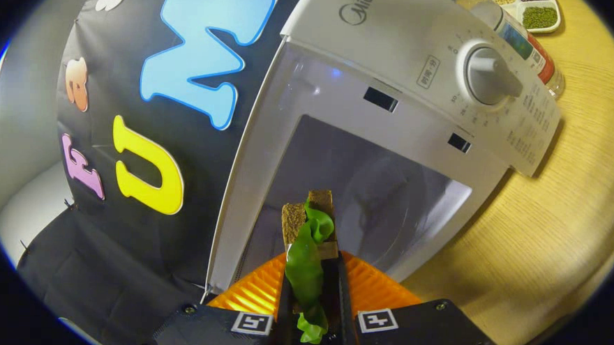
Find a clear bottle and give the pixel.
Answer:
(518, 36)

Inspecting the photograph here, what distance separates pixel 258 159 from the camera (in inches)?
6.23

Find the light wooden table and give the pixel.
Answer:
[560, 210]

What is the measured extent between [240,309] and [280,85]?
0.14 meters

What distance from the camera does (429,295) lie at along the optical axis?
197 mm

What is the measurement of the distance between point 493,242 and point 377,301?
161 millimetres

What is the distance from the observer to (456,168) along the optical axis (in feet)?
0.50

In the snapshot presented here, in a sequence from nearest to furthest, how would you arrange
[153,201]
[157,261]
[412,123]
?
[412,123] < [153,201] < [157,261]

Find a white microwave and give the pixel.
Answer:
(421, 43)

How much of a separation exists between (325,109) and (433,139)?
0.257ft

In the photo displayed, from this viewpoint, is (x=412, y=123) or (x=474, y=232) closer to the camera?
(x=412, y=123)

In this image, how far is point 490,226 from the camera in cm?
16.3

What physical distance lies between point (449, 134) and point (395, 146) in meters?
0.04

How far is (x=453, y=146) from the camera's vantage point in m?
0.14

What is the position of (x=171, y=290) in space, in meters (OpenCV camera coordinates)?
(-0.564, 0.571, 0.702)

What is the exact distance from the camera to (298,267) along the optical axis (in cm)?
10.5

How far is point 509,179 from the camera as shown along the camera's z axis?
6.12 inches

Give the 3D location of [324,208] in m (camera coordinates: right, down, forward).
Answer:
(0.011, 0.027, 0.146)

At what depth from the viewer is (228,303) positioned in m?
0.08

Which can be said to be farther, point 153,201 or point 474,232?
point 153,201
